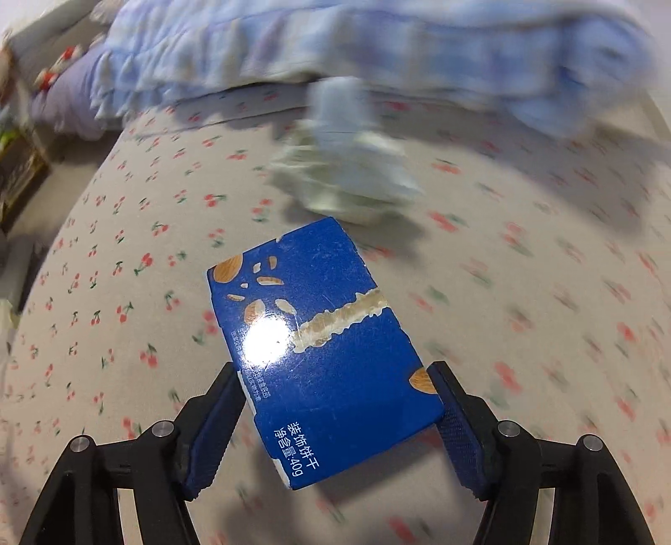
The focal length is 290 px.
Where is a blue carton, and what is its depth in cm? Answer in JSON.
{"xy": [336, 385], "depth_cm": 9.0}
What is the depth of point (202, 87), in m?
0.19
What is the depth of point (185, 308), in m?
0.14
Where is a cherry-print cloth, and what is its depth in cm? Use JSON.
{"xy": [527, 271], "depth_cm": 11.9}
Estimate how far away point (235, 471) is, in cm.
10.1
